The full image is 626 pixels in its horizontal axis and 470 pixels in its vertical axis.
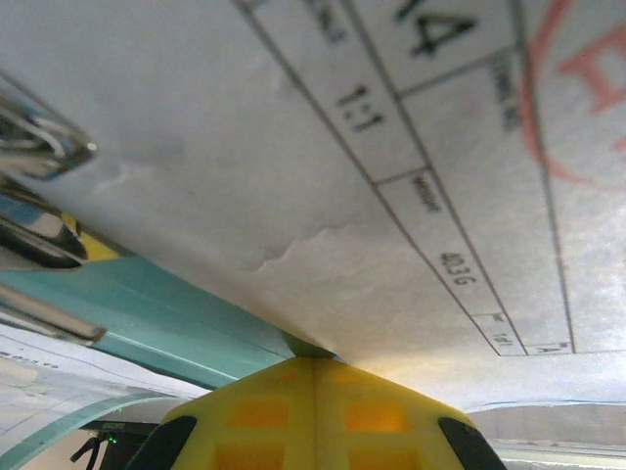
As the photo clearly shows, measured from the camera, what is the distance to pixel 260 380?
7.6 cm

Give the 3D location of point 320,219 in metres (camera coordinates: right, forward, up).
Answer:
(0.001, 0.048, 0.002)

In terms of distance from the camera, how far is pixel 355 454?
57 millimetres

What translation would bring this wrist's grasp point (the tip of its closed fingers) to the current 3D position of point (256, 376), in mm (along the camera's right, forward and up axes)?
(-12, -16, 5)

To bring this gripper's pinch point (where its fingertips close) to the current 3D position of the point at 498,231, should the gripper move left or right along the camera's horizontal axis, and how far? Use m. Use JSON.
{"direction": "right", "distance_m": 0.021}

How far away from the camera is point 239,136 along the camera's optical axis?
3.8cm

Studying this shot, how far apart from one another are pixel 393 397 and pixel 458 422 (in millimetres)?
12

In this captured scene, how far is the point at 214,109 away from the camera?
0.04 metres

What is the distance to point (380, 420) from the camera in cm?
6.7

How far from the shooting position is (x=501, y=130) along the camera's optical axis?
3.5 centimetres

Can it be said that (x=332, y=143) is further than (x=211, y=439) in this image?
No

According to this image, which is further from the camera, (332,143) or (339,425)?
(339,425)

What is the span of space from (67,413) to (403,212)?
18.2 cm

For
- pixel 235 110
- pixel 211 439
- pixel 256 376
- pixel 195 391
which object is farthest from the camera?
pixel 195 391

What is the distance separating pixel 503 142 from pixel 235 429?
0.06 m

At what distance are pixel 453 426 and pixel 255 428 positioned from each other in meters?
0.03

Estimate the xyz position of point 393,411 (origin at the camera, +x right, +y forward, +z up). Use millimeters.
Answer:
(15, 68, -31)

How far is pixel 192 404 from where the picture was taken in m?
0.07

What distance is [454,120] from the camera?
34 millimetres

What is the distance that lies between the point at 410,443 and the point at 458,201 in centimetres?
3.9

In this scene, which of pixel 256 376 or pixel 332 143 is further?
pixel 256 376

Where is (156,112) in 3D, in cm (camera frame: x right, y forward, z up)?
(-1.5, 3.6, 1.2)

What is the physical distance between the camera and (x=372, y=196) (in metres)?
0.04

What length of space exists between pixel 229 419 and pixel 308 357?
0.03m

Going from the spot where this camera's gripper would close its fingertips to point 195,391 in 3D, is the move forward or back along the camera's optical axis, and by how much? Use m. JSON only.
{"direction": "forward", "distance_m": 0.053}

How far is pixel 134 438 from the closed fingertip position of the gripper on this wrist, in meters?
0.42

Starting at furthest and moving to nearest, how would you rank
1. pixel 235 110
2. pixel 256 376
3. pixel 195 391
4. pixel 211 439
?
pixel 195 391, pixel 256 376, pixel 211 439, pixel 235 110
